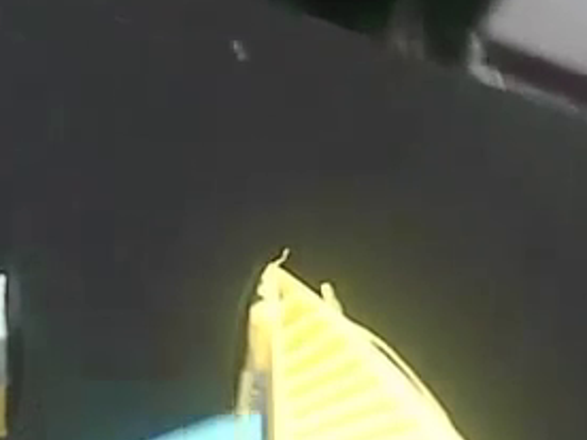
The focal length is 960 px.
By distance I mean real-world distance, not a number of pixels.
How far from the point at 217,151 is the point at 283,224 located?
47 millimetres

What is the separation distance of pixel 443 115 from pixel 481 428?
0.19m

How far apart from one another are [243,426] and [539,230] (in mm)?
200

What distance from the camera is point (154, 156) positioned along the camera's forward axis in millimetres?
410

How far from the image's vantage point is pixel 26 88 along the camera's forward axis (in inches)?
16.34

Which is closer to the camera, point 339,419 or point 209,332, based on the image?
point 339,419

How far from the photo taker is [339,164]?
45.0cm

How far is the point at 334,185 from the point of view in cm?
43.7

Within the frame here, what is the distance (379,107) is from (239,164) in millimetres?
103

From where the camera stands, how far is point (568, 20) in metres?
1.85

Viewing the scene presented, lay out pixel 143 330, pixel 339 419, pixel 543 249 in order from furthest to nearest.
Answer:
1. pixel 543 249
2. pixel 143 330
3. pixel 339 419

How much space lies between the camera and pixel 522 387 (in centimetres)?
38.4

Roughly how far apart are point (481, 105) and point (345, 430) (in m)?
0.44

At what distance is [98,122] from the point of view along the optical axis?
41.4 centimetres

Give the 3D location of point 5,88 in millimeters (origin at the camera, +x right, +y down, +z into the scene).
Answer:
(-126, -58, 410)

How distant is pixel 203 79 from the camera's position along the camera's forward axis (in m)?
0.46

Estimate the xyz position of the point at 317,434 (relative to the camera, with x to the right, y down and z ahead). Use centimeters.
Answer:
(0.2, 2.3, 10.7)

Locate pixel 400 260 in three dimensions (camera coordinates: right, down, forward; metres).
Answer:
(0.043, 0.016, 0.415)

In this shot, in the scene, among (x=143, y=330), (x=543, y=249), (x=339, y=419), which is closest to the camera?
(x=339, y=419)

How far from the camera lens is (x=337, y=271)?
0.40m

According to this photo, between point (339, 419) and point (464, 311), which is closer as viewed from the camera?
point (339, 419)

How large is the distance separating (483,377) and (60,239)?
0.17m

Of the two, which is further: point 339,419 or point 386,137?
point 386,137
